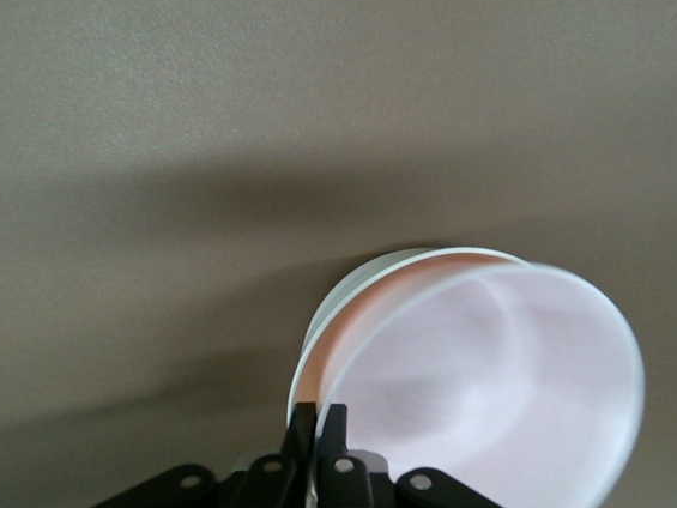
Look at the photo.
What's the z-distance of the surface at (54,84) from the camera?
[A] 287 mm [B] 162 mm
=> [B] 162 mm
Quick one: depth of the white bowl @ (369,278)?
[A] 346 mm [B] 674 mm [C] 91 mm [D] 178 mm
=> [D] 178 mm
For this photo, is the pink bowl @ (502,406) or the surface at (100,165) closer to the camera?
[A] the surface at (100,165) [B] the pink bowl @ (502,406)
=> [A] the surface at (100,165)
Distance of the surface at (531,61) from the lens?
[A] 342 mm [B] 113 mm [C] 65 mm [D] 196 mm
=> [D] 196 mm
